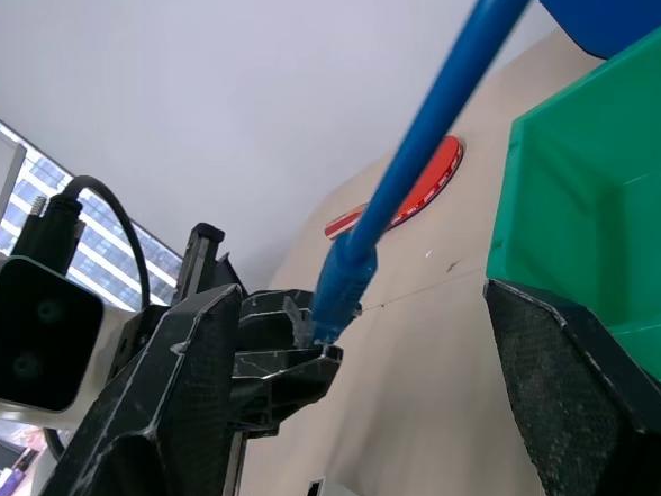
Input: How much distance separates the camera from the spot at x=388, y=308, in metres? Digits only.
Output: 0.405
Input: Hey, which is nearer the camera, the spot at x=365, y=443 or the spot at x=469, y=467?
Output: spot at x=469, y=467
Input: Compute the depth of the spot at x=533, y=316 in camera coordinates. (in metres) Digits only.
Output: 0.080
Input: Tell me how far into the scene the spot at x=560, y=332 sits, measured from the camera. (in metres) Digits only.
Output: 0.072
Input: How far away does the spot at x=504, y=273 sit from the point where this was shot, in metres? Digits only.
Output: 0.203
